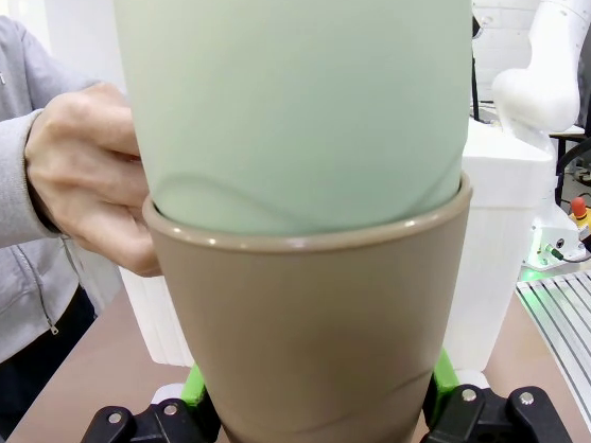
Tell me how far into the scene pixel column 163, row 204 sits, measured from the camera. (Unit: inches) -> 3.1 inches, roughly.
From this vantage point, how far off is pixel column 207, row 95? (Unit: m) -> About 0.061 meters.
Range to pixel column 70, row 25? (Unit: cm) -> Estimated at 159.1 centimeters.
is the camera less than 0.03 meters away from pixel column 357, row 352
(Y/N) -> N
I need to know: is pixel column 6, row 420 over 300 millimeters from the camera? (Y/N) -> Y
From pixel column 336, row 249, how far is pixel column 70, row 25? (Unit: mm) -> It's about 2193 millimeters.
